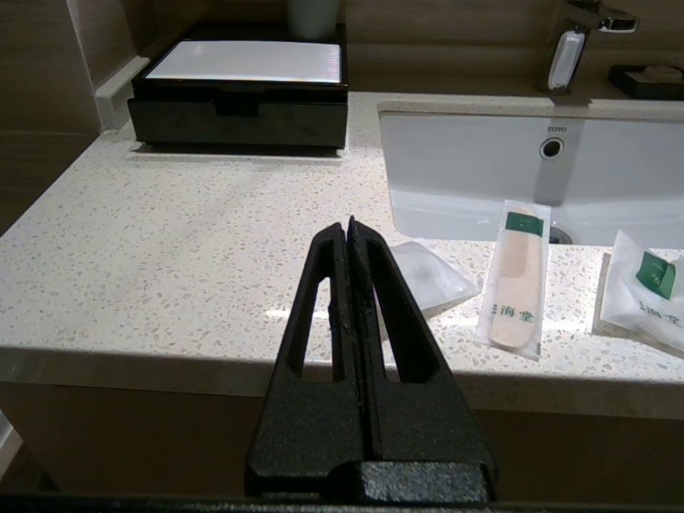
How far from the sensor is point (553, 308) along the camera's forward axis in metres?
0.315

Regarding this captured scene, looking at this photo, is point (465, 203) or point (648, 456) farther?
point (465, 203)

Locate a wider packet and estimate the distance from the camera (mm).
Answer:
(653, 298), 308 mm

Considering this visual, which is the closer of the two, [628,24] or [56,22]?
[56,22]

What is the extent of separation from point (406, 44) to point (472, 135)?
0.171 metres

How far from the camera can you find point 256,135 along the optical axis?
45.4 cm

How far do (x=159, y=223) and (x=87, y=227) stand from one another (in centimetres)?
5.8

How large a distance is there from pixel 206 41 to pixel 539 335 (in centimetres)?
50.1

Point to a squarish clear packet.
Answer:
(433, 273)

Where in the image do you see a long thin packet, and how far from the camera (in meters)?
(518,285), 0.327 meters

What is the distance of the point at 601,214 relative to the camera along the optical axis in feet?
2.211

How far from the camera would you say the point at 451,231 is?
627 mm

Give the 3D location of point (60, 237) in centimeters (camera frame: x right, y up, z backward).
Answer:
(-22.4, 1.5, -35.1)

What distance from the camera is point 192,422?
322 mm

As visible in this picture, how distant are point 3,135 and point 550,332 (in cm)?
58.9

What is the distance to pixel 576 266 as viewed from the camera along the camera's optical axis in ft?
1.153

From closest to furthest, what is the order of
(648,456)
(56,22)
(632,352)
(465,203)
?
(632,352) < (648,456) < (56,22) < (465,203)

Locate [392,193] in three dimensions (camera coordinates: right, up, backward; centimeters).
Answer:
(7.0, 8.9, -66.3)

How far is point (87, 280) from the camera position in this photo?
314 millimetres

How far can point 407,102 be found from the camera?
0.611 meters
